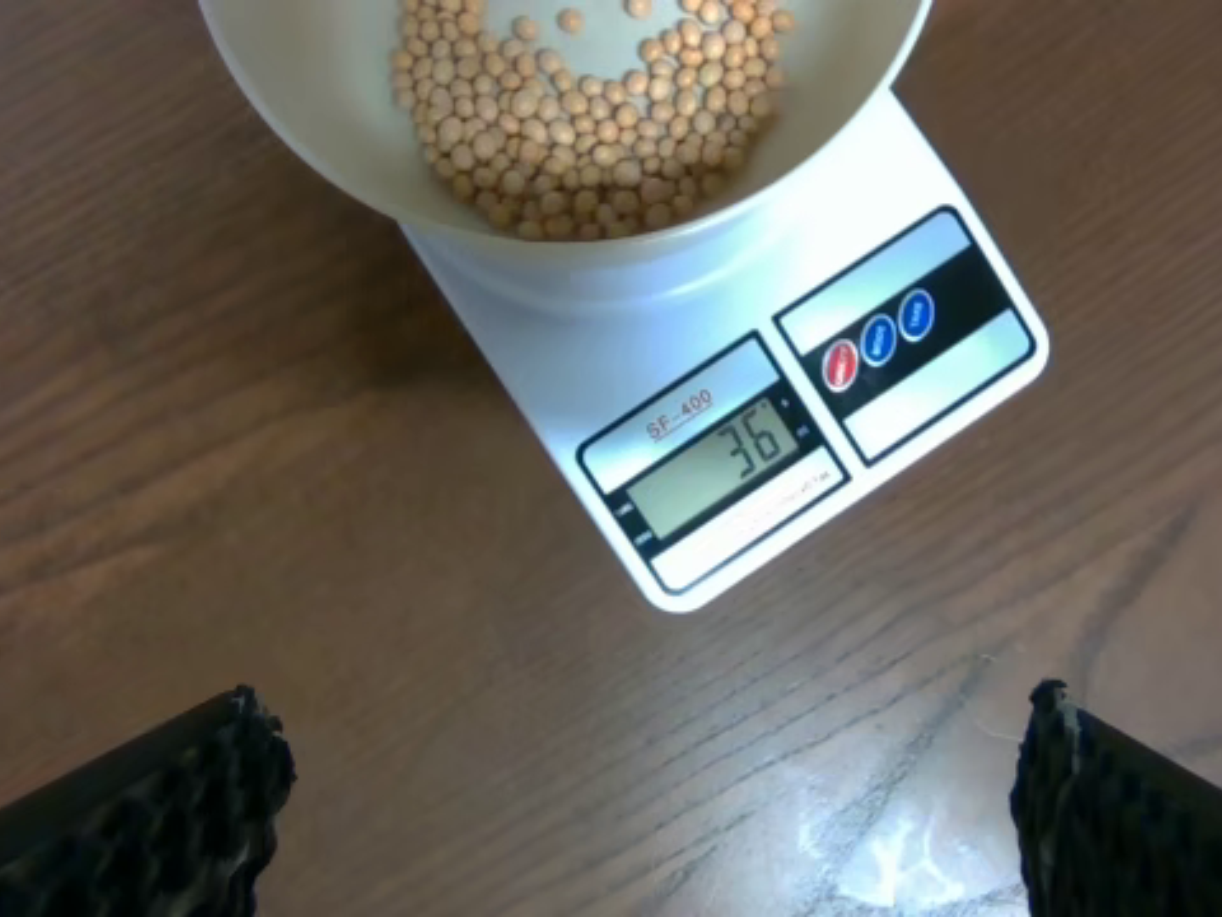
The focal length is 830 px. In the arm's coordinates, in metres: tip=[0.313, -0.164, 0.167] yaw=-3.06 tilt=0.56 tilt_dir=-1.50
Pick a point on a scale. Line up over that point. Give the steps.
Scale: pixel (818, 342)
Where the gripper would land: (648, 620)
Offset right in the image: about 0.051 m
Offset up in the image: about 0.087 m
Image right, in the arm's axes = (cos(yaw), sin(yaw)) = (cos(-3.06), sin(-3.06)) = (-0.997, -0.082)
Image up, in the arm's axes = (-sin(yaw), cos(yaw)) = (0.082, -0.997)
Move = offset right * image right + offset up * image up = 0.051 * (-0.997, -0.082) + 0.087 * (0.082, -0.997) = (-0.044, -0.091) m
New position = tip + move = (0.313, -0.164) + (-0.044, -0.091) = (0.269, -0.255) m
Distance to move = sqrt((-0.044)^2 + (-0.091)^2) = 0.101 m
Lined up before the move (within 0.02 m)? 0.101 >= 0.02, so no
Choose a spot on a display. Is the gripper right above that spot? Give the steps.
Display: pixel (749, 444)
Where the gripper would land: (648, 620)
Offset right in the image: about 0.031 m
Offset up in the image: about 0.056 m
Image right, in the arm's axes = (cos(yaw), sin(yaw)) = (cos(-3.06), sin(-3.06)) = (-0.997, -0.082)
Image up, in the arm's axes = (-sin(yaw), cos(yaw)) = (0.082, -0.997)
Move = offset right * image right + offset up * image up = 0.031 * (-0.997, -0.082) + 0.056 * (0.082, -0.997) = (-0.026, -0.058) m
New position = tip + move = (0.313, -0.164) + (-0.026, -0.058) = (0.287, -0.222) m
Distance to move = sqrt((-0.026)^2 + (-0.058)^2) = 0.064 m
Lined up (within 0.02 m)? 0.064 >= 0.02, so no
